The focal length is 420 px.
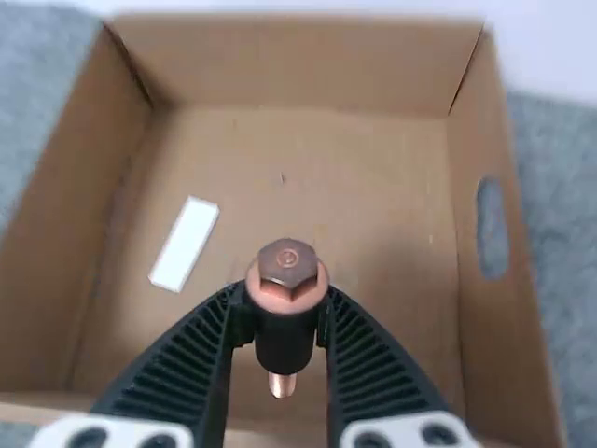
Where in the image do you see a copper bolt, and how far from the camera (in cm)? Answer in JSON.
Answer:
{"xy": [286, 269], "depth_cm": 10.9}

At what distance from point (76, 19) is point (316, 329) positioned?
0.316 m

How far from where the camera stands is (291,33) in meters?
0.212

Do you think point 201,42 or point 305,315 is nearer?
point 305,315

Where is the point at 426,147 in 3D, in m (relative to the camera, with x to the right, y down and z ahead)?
(0.071, -0.046, 0.251)

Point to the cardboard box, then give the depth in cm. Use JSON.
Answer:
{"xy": [471, 140], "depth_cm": 21.6}

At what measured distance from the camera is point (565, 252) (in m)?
0.223

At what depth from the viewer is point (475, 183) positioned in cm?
20.8

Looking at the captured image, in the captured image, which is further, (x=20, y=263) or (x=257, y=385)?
(x=257, y=385)

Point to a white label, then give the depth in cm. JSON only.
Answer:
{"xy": [184, 242], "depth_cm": 22.4}

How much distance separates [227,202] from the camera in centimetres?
23.6

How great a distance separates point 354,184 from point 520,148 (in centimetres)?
10.4

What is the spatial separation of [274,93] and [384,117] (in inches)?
2.67

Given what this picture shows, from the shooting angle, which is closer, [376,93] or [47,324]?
[47,324]

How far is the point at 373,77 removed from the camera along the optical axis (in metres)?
0.231

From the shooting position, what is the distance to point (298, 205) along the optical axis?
23.5cm

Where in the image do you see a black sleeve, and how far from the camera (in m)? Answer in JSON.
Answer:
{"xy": [282, 344], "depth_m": 0.119}

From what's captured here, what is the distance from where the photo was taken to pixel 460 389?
7.58 inches

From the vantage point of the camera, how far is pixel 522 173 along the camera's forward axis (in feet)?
0.806

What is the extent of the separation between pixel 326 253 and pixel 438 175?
0.267ft

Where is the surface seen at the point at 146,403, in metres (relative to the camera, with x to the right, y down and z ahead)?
(-0.031, 0.034, 0.081)
